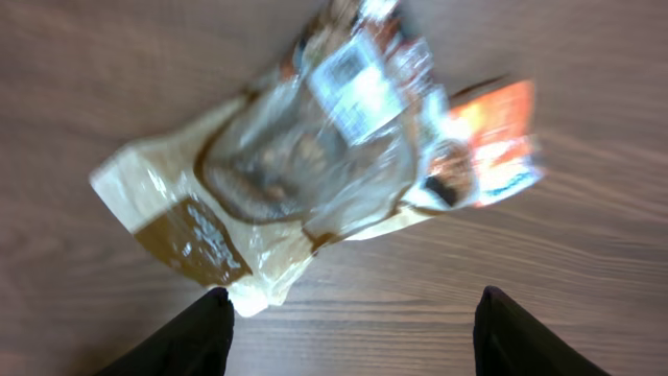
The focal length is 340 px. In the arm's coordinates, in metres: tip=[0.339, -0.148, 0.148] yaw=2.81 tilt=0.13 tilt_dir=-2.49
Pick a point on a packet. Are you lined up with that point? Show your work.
Packet: pixel (332, 157)
Where the gripper would land: (320, 173)
Offset right in the image ~ 0.008 m
Offset up in the image ~ 0.011 m
Image right, in the arm's axes = (cos(yaw), sin(yaw)) = (cos(2.81), sin(2.81)) = (-0.946, 0.326)
Image up, in the arm's axes = (-sin(yaw), cos(yaw)) = (-0.326, -0.946)
Move = offset right * image right + offset up * image up = 0.008 * (-0.946, 0.326) + 0.011 * (-0.326, -0.946) = (-0.011, -0.008) m
New position = tip + move = (0.339, -0.148) + (-0.011, -0.008) = (0.328, -0.156) m
Length of the move = sqrt((-0.011)**2 + (-0.008)**2) = 0.014 m
Lined up (within 0.02 m)? 0.014 < 0.02, so yes
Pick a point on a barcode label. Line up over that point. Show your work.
Barcode label: pixel (351, 87)
Where the gripper would land: (320, 173)
Offset right in the image ~ 0.019 m
Offset up in the image ~ 0.053 m
Image right, in the arm's axes = (cos(yaw), sin(yaw)) = (cos(2.81), sin(2.81)) = (-0.946, 0.326)
Image up, in the arm's axes = (-sin(yaw), cos(yaw)) = (-0.326, -0.946)
Move = offset right * image right + offset up * image up = 0.019 * (-0.946, 0.326) + 0.053 * (-0.326, -0.946) = (-0.035, -0.044) m
New position = tip + move = (0.339, -0.148) + (-0.035, -0.044) = (0.304, -0.192) m
Length of the move = sqrt((-0.035)**2 + (-0.044)**2) = 0.056 m
Already lined up (within 0.02 m)? 0.056 >= 0.02, so no
